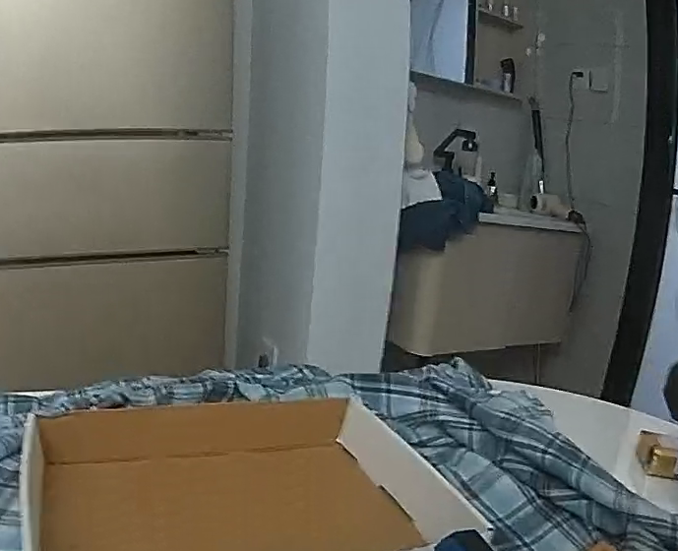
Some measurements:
**Question:** How distant is the spot at pixel (581, 299) from the spot at pixel (473, 307)? (in m) Round it. Just the number.
**Answer:** 0.7

**Question:** How distant is the spot at pixel (584, 209) from the spot at pixel (463, 155)? (in m) Round it. Just the number.
**Answer:** 0.5

**Question:** How distant is the spot at pixel (615, 222) from the spot at pixel (7, 210)? (in m) Round it. Just the number.
**Answer:** 1.9

